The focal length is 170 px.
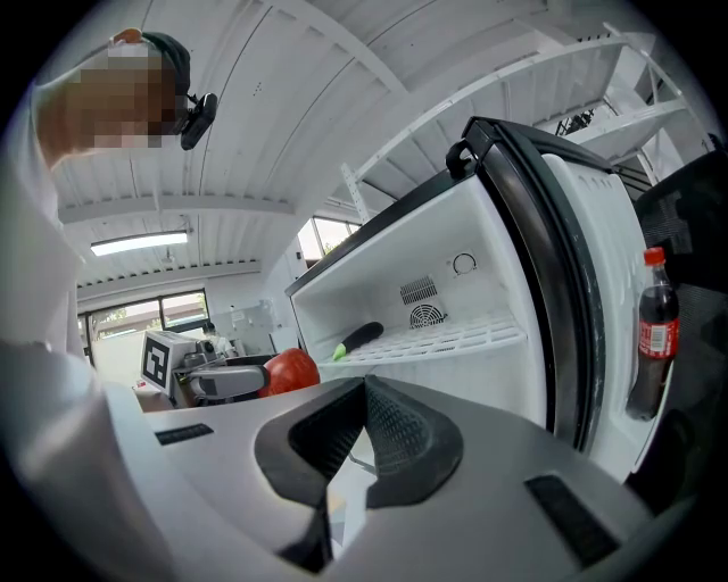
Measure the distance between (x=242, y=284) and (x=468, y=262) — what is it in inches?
149.22

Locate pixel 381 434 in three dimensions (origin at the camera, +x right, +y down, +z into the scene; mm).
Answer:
(10, 81, 80)

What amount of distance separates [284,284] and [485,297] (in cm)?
389.6

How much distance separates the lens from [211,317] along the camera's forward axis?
7.424 ft

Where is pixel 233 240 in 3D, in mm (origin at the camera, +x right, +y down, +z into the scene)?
(-2155, -852, 2373)

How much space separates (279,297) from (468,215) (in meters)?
3.779

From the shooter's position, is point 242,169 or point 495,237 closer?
point 495,237

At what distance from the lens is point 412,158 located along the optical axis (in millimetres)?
819

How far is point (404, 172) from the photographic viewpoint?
92.6 centimetres

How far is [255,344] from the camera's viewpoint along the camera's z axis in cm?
258.4

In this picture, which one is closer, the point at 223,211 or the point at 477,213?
the point at 477,213

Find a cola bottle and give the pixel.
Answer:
[648, 337]

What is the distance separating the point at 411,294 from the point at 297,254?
4.209 m

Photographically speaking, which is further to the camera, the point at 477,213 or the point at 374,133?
the point at 374,133

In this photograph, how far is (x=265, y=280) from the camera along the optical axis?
3.382m

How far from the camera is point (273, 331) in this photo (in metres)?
2.929

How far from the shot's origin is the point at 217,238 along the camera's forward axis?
2.128 metres

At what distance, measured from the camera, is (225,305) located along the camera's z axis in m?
2.689
